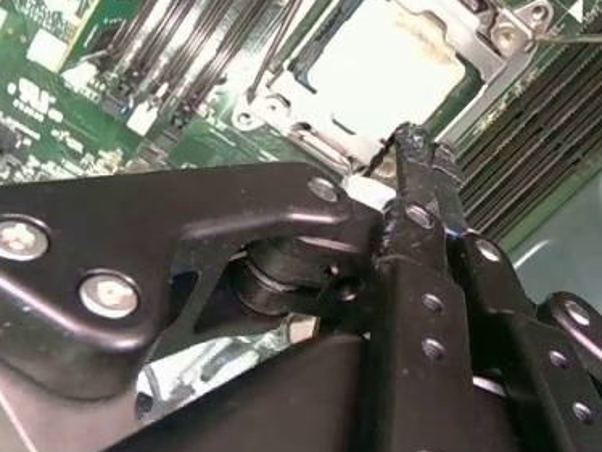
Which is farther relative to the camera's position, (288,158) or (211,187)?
(288,158)

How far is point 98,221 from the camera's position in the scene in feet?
0.268

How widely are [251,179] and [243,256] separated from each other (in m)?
0.013

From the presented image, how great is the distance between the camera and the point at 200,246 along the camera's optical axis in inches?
3.57

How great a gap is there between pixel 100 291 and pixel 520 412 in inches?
2.18

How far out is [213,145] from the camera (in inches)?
9.58

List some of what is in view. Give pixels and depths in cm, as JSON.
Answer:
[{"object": "cpu", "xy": [395, 69], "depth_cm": 21.2}]

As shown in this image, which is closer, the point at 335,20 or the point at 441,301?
the point at 441,301

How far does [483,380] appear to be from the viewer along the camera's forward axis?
3.66 inches

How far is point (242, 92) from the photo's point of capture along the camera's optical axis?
0.753 ft

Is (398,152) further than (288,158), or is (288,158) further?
(288,158)

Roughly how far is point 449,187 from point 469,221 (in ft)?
0.360

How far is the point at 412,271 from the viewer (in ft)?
0.319

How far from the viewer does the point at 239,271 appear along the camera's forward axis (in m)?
0.108

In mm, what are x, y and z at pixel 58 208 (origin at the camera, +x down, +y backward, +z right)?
(-2, -80, -29)

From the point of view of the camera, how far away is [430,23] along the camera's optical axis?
20.4cm

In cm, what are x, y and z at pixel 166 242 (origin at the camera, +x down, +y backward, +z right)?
(0.2, -8.4, -1.7)

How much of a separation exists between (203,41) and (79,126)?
0.199 ft
